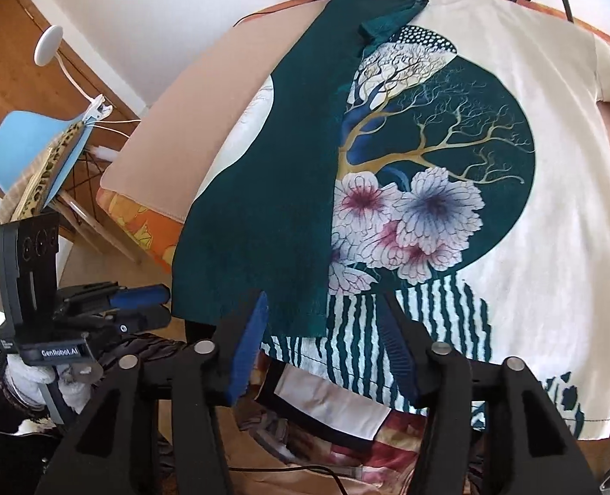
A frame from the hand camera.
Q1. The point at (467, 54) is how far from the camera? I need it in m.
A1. Approximately 0.175 m.

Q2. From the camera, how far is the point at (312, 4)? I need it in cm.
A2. 37.1 cm from the camera.

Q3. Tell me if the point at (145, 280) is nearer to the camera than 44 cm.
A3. No

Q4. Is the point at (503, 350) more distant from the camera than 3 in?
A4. Yes

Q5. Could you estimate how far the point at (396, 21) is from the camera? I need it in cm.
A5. I'd say 21.8 cm.

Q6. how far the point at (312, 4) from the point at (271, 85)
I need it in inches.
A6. The distance is about 13.4 in.

